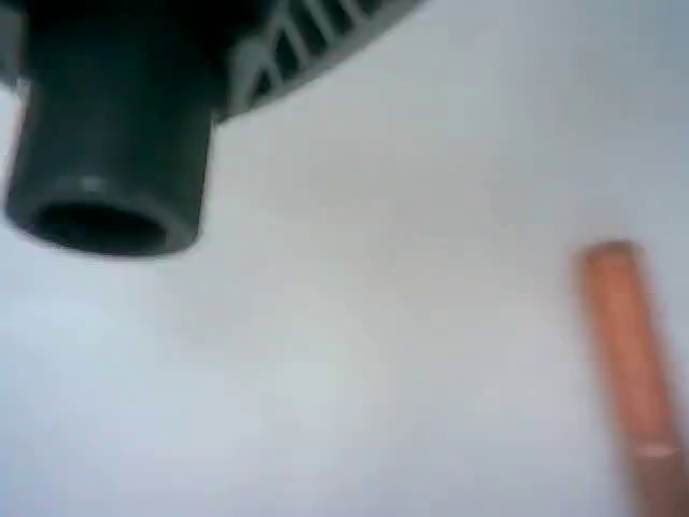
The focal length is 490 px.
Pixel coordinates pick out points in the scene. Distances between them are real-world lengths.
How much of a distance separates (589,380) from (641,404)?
18mm

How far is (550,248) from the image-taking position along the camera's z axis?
184 mm

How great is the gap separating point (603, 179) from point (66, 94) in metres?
0.192

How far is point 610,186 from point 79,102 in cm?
19.3

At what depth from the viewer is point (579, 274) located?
0.183 meters

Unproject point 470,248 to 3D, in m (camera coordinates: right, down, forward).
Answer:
(0.050, -0.001, 0.183)

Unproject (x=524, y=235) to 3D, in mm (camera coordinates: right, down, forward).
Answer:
(70, -6, 185)

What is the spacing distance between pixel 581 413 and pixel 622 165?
9.6 centimetres

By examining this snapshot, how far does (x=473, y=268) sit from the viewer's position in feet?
0.597

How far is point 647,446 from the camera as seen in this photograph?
170mm

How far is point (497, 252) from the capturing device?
0.601ft

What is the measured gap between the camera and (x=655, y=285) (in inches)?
7.23

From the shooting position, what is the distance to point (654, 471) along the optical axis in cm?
16.8

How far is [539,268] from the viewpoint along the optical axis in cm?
18.3

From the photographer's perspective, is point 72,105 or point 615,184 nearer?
point 72,105

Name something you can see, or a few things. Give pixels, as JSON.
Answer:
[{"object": "gripped sleeve", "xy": [109, 150]}]
